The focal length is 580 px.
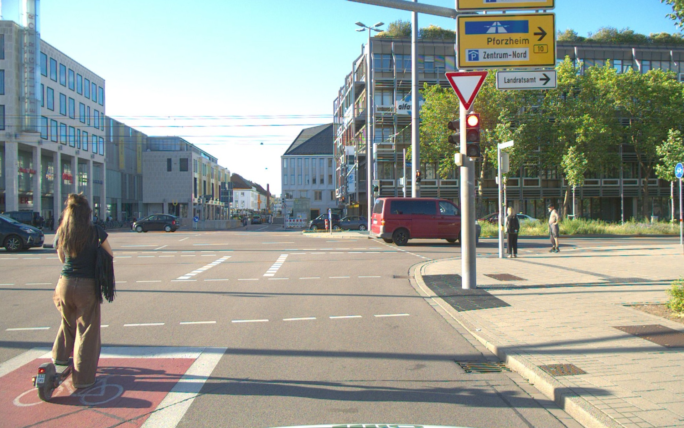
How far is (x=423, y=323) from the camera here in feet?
25.8

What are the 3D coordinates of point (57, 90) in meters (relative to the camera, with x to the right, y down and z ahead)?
(-35.48, -14.02, 70.34)

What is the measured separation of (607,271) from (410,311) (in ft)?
22.4

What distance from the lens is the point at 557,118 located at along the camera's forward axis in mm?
58143

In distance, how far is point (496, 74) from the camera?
1346 cm

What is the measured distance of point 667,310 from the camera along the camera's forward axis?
27.2 ft

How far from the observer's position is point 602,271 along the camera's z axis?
13463mm

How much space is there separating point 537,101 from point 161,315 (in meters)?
57.1

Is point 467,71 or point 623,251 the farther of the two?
point 623,251

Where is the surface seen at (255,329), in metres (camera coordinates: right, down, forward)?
(-1.18, 1.46, 7.42)

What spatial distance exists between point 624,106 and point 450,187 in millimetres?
20252

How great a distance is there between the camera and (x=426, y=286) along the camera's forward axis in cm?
1169

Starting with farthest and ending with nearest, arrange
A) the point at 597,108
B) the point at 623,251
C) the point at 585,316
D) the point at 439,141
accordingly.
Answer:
1. the point at 597,108
2. the point at 439,141
3. the point at 623,251
4. the point at 585,316

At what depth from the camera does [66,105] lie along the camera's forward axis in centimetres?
7285

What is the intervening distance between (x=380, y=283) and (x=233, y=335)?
17.3 feet

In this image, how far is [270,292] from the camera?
10.8 m

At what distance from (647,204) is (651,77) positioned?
27059 millimetres

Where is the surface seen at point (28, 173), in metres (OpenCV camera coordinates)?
(-34.98, -3.84, 63.03)

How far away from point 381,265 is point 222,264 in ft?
15.1

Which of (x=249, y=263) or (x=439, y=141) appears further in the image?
(x=439, y=141)

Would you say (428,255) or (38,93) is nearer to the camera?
(428,255)

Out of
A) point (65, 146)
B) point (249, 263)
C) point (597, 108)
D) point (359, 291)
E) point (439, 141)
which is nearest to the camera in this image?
point (359, 291)

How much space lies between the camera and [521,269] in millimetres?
14374
